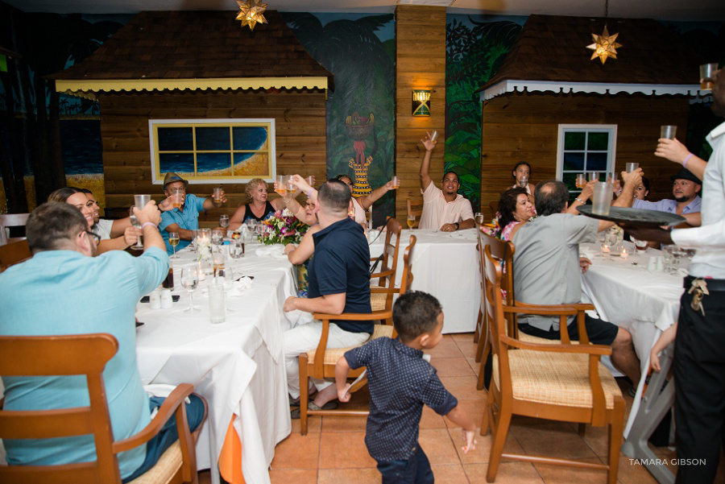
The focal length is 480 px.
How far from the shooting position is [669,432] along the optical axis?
8.68ft

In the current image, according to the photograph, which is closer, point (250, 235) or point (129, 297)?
point (129, 297)

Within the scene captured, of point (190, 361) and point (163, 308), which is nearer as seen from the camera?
point (190, 361)

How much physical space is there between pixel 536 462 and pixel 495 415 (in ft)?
1.05

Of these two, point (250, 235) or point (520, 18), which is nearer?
point (250, 235)

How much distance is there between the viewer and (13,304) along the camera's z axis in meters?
1.44

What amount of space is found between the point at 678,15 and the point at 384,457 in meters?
8.34

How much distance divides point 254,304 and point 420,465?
3.77 feet

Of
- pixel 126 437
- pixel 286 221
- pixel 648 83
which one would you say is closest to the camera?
pixel 126 437

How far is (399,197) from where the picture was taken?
7000mm

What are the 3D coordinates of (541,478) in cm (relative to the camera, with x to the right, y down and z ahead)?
(90, 120, 244)

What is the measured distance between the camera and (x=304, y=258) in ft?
9.91

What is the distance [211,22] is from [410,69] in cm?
281

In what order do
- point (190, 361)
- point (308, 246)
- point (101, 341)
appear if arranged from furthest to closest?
point (308, 246), point (190, 361), point (101, 341)

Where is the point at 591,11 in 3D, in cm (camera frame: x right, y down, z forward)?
(335, -337, 706)

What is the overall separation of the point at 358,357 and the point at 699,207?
15.3 feet

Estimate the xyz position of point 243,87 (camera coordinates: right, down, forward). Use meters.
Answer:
(-1.42, -1.84, 5.76)

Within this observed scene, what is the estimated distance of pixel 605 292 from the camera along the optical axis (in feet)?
10.3

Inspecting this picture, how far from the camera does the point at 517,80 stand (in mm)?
6094

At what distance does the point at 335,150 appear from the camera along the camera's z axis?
23.4ft

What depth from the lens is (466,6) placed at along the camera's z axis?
6.77 metres

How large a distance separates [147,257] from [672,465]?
2.72 metres

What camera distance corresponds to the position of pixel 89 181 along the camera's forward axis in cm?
711
